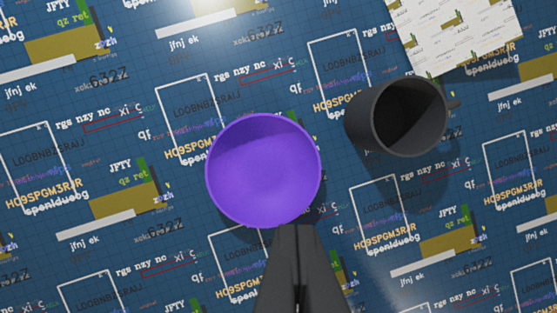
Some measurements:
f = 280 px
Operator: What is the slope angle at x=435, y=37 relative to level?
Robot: approx. 26°
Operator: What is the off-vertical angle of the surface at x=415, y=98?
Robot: approx. 0°
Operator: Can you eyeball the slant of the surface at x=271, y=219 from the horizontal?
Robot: approx. 62°
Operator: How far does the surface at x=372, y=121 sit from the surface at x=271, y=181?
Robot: approx. 149 mm
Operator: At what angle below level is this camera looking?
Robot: approx. 82°
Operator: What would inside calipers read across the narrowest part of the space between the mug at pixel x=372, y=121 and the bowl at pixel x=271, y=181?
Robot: approx. 50 mm
